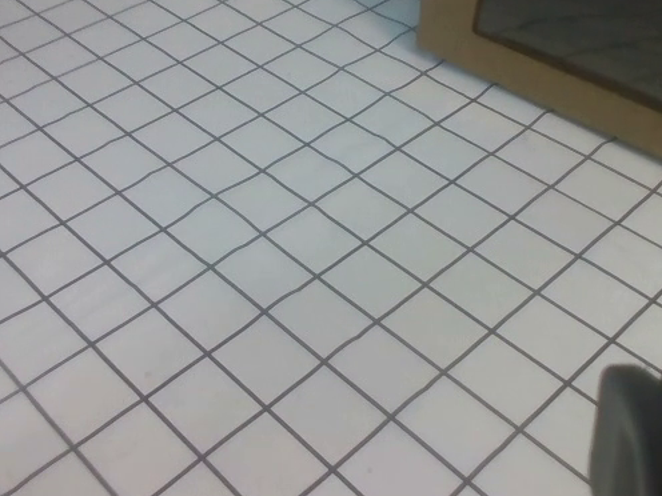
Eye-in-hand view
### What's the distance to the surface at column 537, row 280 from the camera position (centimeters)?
about 45.6 cm

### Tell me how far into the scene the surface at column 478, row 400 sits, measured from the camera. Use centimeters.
about 39.9 cm

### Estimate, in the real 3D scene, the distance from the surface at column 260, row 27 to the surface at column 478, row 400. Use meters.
about 0.392 m

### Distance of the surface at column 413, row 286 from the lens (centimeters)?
about 45.6 cm

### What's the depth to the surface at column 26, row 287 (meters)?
about 0.464 m

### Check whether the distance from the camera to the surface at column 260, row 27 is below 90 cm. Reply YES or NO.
YES

